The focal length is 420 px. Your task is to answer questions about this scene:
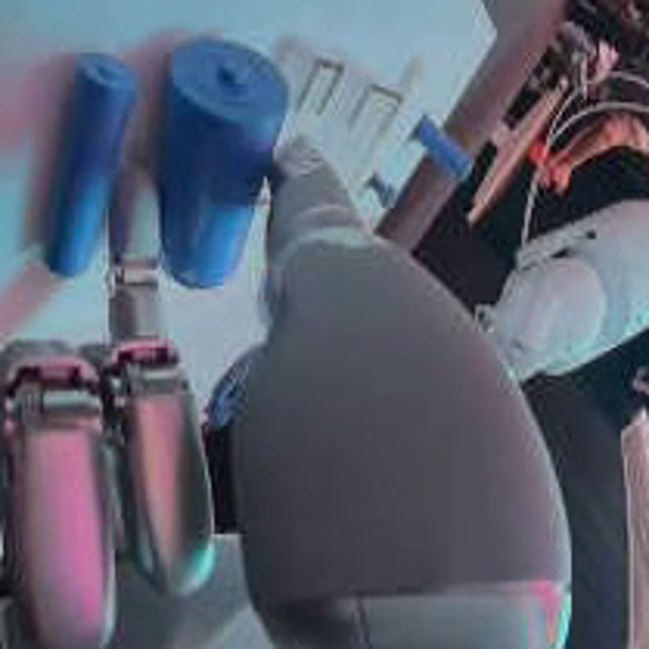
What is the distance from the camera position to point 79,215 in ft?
0.298

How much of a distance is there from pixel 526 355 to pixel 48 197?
434 mm

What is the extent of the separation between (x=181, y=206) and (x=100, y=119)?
40mm

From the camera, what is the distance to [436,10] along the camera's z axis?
0.700 feet

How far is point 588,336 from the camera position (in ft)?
1.345

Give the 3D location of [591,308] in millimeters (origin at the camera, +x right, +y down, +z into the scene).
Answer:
(284, -10, 408)

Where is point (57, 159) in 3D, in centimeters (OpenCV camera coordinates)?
(-6.9, -3.5, 9.1)

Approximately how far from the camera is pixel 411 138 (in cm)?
29.8

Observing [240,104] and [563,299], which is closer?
[240,104]

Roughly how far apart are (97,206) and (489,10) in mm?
320

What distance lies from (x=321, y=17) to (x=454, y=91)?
235mm

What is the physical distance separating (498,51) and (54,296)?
0.432 m

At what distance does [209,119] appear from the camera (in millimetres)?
98

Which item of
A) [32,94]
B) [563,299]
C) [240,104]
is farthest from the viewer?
[563,299]

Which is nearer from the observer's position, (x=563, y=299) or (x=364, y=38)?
(x=364, y=38)

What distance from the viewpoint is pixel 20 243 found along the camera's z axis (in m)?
0.097

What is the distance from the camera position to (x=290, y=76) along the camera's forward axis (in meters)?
0.140

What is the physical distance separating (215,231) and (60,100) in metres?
0.056

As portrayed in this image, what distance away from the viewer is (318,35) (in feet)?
0.486

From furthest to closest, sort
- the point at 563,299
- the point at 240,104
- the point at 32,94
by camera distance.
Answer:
1. the point at 563,299
2. the point at 240,104
3. the point at 32,94

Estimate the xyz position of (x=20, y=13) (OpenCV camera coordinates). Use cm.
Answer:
(-5.9, -5.2, 6.0)

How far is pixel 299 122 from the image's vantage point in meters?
0.152
